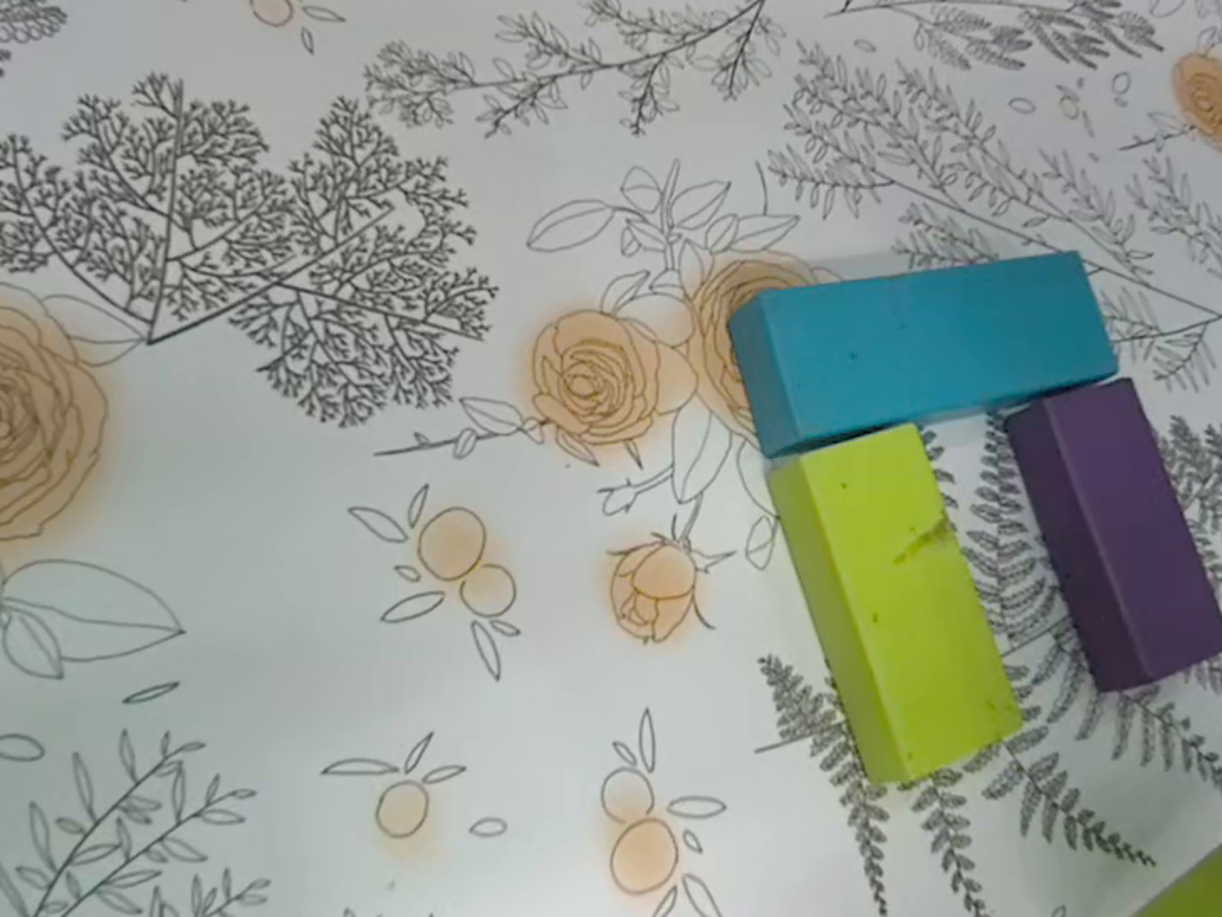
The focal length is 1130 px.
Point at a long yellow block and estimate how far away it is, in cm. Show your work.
Location: (882, 575)
Endpoints: (817, 630), (971, 578)
Size in pixels = sqrt((971 - 817)^2 + (630 - 578)^2) = 163 px
Physical size: about 3.3 cm
Depth = focal length * physical size / size in pixels = 1130 * 3.3 / 163 = 22.9 cm
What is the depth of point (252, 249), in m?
0.200
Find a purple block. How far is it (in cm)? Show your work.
Location: (1083, 442)
Endpoints: (1051, 558), (1181, 508)
Size in pixels = sqrt((1181 - 1051)^2 + (558 - 508)^2) = 139 px
Physical size: about 3.1 cm
Depth = focal length * physical size / size in pixels = 1130 * 3.1 / 139 = 25.2 cm
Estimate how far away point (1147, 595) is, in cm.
24.0
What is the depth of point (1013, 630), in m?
0.243
